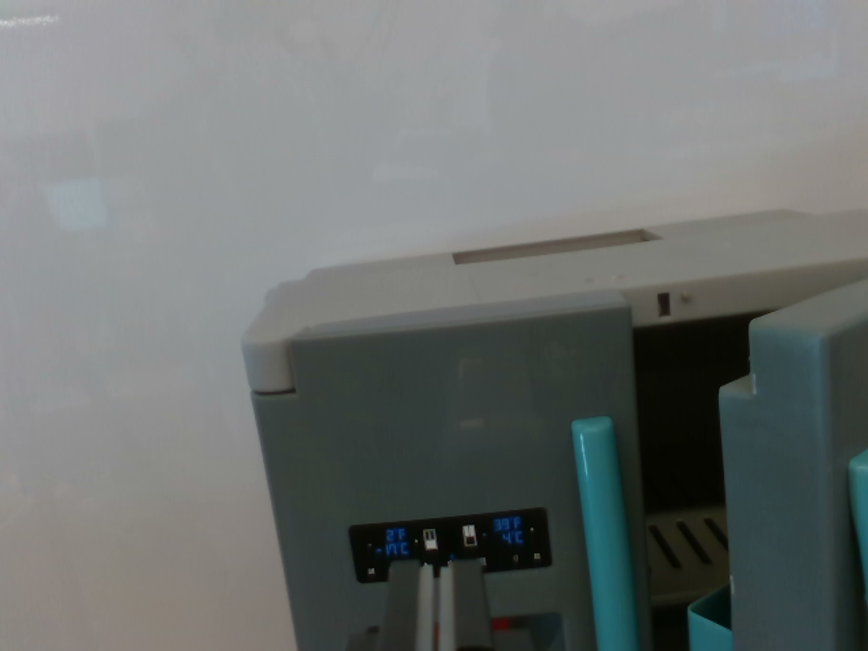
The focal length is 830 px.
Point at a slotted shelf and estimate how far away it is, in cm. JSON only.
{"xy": [685, 543], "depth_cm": 48.9}
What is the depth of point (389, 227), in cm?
59.4
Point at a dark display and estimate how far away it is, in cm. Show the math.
Pixel: (450, 543)
Edge pixels: (353, 555), (548, 537)
Size in pixels = sqrt((548 - 353)**2 + (555 - 537)**2) = 196 px
Physical size ~ 8.9 cm
Depth = focal length * physical size / size in pixels = 830 * 8.9 / 196 = 37.7 cm
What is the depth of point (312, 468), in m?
0.37
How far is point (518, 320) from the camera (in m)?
0.36
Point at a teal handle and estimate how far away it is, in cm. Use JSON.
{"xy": [608, 536], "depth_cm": 36.4}
